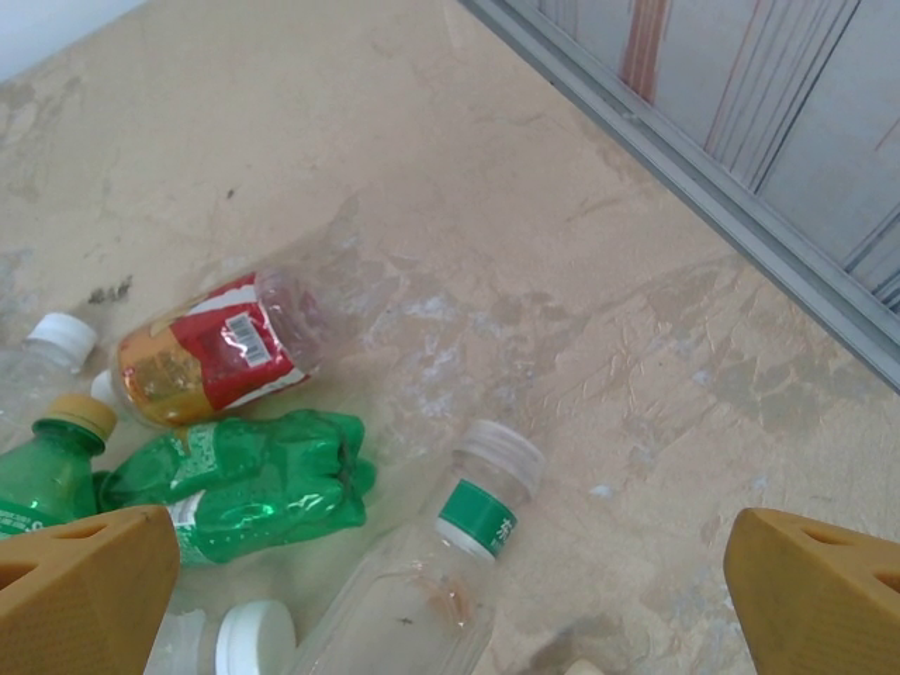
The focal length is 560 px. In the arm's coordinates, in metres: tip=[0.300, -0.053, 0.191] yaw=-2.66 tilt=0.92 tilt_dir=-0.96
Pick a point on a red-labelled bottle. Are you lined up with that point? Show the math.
Red-labelled bottle: at (213, 353)
Spot straight below the gripper: (516, 572)
Offset right in the image ~ -0.133 m
Offset up in the image ~ 0.091 m
Image right, in the arm's axes = (cos(yaw), sin(yaw)) = (cos(-2.66), sin(-2.66)) = (-0.886, -0.463)
Image up, in the arm's axes = (-sin(yaw), cos(yaw)) = (0.463, -0.886)
Move = offset right * image right + offset up * image up = -0.133 * (-0.886, -0.463) + 0.091 * (0.463, -0.886) = (0.160, -0.019) m
Target = tip + move = (0.300, -0.053) + (0.160, -0.019) = (0.460, -0.072) m
Distance to move = sqrt(0.160**2 + (-0.019)**2) = 0.161 m
Lined up (within 0.02 m)? 0.161 >= 0.02, so no
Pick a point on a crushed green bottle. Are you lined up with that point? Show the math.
Crushed green bottle: at (255, 485)
Spot straight below the gripper: (516, 572)
Offset right in the image ~ -0.109 m
Offset up in the image ~ 0.032 m
Image right, in the arm's axes = (cos(yaw), sin(yaw)) = (cos(-2.66), sin(-2.66)) = (-0.886, -0.463)
Image up, in the arm's axes = (-sin(yaw), cos(yaw)) = (0.463, -0.886)
Move = offset right * image right + offset up * image up = -0.109 * (-0.886, -0.463) + 0.032 * (0.463, -0.886) = (0.111, 0.022) m
Target = tip + move = (0.300, -0.053) + (0.111, 0.022) = (0.411, -0.031) m
Distance to move = sqrt(0.111**2 + 0.022**2) = 0.113 m
Lined up (within 0.02 m)? 0.113 >= 0.02, so no
